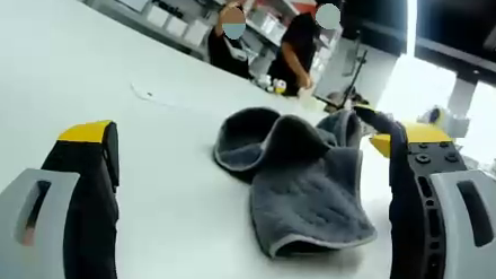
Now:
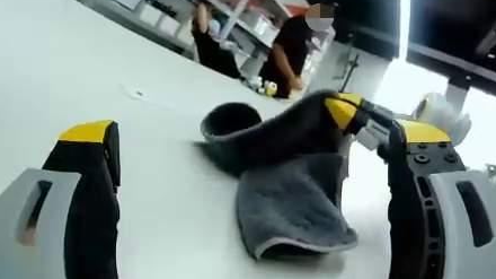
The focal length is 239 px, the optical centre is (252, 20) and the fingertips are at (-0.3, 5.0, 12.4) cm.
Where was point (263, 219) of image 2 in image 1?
[278, 217]
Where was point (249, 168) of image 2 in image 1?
[263, 167]
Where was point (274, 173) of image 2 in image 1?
[288, 172]
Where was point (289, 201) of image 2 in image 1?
[303, 199]
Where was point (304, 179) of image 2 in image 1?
[318, 177]
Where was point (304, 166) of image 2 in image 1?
[318, 165]
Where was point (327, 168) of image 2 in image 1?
[343, 167]
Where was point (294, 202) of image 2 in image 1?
[309, 200]
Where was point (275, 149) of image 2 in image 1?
[289, 149]
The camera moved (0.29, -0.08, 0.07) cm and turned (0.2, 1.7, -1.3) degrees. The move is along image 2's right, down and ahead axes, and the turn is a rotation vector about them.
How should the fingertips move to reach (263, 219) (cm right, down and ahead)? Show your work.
Match in image 1: (278, 217)
Lens distortion: too large to triangulate
Estimated depth ≈ 16.8 cm
Right of the camera ≈ 1.1 cm
Down from the camera ≈ 18.8 cm
From the fingertips = (right, down, depth) − fingertips = (1.1, 18.8, 16.8) − (-0.3, 5.0, 12.4) = (1.4, 13.8, 4.4) cm
Is that point where the fingertips would close? no
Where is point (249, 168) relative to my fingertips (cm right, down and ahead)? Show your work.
Match in image 1: (263, 167)
Lens distortion: too large to triangulate
Estimated depth ≈ 27.6 cm
Right of the camera ≈ -0.3 cm
Down from the camera ≈ 19.8 cm
From the fingertips = (right, down, depth) − fingertips = (-0.3, 19.8, 27.6) − (-0.3, 5.0, 12.4) = (0.0, 14.8, 15.2) cm
Is that point where the fingertips would close? no
